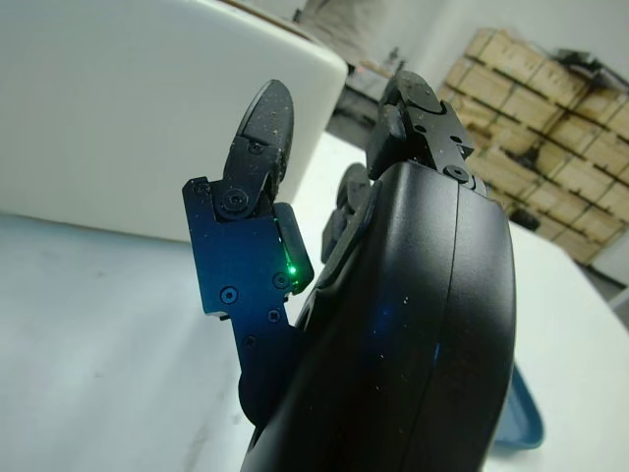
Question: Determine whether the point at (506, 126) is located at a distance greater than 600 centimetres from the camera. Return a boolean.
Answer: False

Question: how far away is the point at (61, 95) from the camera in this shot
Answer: 15.4 centimetres.

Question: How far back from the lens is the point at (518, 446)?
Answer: 21.8 centimetres.

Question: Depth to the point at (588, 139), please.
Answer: 247.0 centimetres.

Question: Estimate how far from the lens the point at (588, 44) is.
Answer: 242.5 centimetres.

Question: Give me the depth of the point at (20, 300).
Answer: 16.6 centimetres.

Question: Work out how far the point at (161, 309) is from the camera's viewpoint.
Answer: 19.5 centimetres.

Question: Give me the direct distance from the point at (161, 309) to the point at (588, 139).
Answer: 350.6 centimetres.

